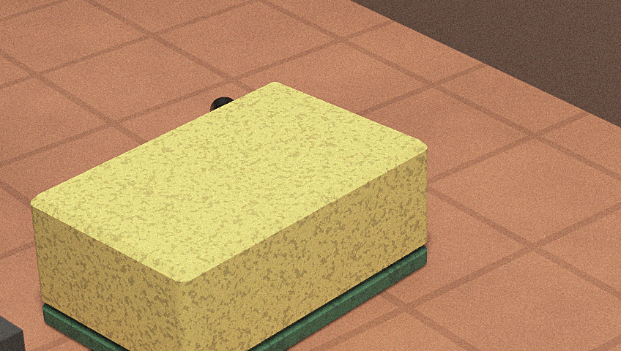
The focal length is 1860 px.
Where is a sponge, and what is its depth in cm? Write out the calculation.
Location: (233, 229)
Opposite edges: (50, 325), (425, 145)
Size in pixels = √((425 − 50)² + (325 − 145)²) = 416 px
Actual size ≈ 11.5 cm
Distance from the camera = focal length × actual size / size in pixels = 1860 × 11.5 / 416 = 51.4 cm
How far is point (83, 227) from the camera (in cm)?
48.4
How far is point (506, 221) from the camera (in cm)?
55.7
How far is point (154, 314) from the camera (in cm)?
47.4
